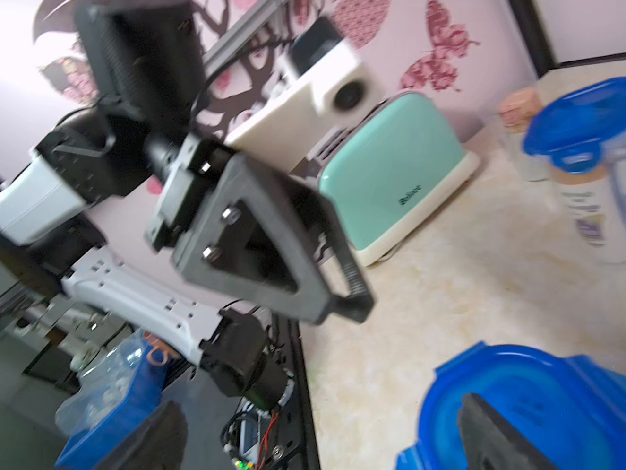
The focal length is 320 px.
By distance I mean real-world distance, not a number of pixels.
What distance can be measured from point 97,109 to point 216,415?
52.2 cm

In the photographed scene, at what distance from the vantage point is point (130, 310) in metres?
0.415

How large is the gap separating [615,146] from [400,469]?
0.267 m

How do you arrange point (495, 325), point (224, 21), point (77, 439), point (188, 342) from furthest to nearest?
point (77, 439) → point (224, 21) → point (188, 342) → point (495, 325)

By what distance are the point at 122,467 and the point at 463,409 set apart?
0.300 feet

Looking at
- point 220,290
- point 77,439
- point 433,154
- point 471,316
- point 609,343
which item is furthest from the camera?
point 77,439

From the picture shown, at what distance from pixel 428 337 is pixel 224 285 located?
12.67 inches

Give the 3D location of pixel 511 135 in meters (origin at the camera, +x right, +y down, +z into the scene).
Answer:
(0.283, -0.132, 0.443)

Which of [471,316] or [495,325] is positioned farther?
[471,316]

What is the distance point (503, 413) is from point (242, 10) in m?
0.695

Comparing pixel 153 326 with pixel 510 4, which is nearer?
pixel 153 326

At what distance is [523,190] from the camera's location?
18.50 inches

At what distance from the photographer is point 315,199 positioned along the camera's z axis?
203 millimetres

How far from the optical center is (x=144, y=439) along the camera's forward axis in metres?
0.078

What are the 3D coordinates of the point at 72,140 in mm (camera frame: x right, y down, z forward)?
(-180, -66, 243)

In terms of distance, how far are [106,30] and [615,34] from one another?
2.537 feet

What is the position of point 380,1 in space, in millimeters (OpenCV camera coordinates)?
(133, -430, 624)

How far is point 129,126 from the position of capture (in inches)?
9.29

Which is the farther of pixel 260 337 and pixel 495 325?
pixel 260 337

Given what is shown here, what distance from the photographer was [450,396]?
171 mm

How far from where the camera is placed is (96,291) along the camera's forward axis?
1.337 ft

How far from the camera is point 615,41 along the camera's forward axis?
548mm

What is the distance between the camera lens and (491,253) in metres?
0.428
